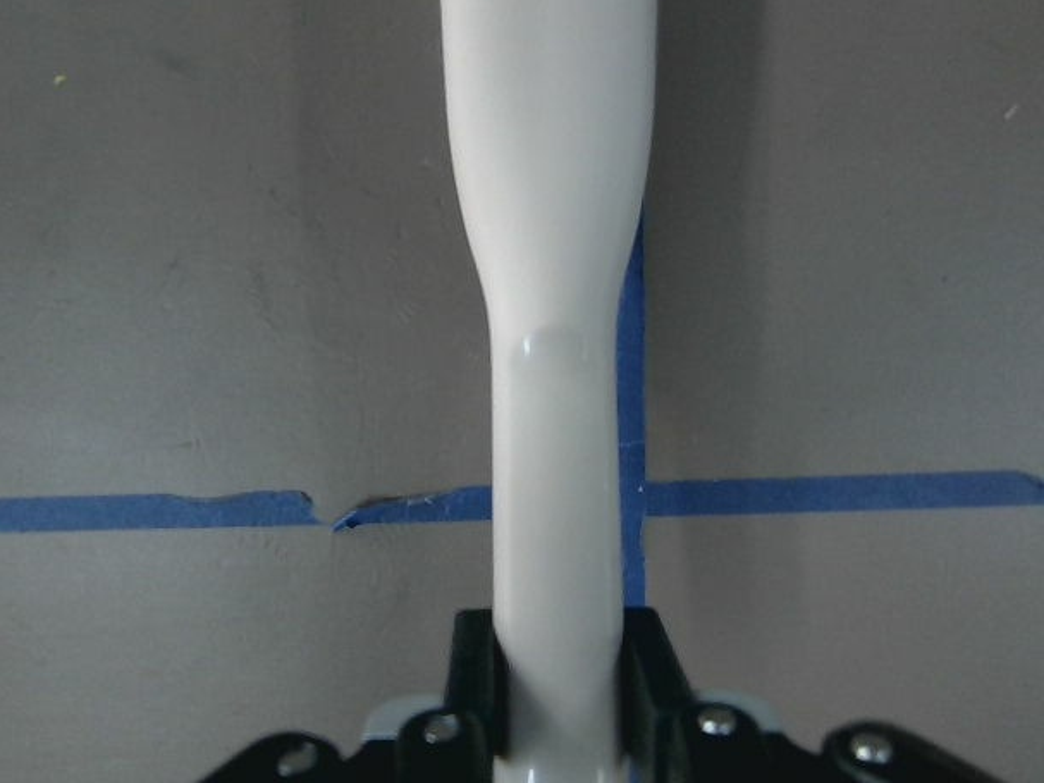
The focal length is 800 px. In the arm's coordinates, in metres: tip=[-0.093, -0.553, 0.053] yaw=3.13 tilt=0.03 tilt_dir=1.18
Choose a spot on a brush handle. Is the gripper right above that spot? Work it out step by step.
Brush handle: pixel (549, 35)
Going straight down, the gripper lands at: (556, 660)
Offset right in the image ~ 0.000 m
Offset up in the image ~ 0.118 m
Image right, in the arm's axes = (cos(yaw), sin(yaw)) = (cos(3.13), sin(3.13)) = (-1.000, 0.012)
Image up, in the arm's axes = (-sin(yaw), cos(yaw)) = (-0.012, -1.000)
Move = offset right * image right + offset up * image up = 0.000 * (-1.000, 0.012) + 0.118 * (-0.012, -1.000) = (-0.001, -0.118) m
Goal = tip + move = (-0.093, -0.553) + (-0.001, -0.118) = (-0.094, -0.671) m
Distance to move = sqrt((-0.001)**2 + (-0.118)**2) = 0.118 m
Lined up (within 0.02 m)? 0.118 >= 0.02, so no
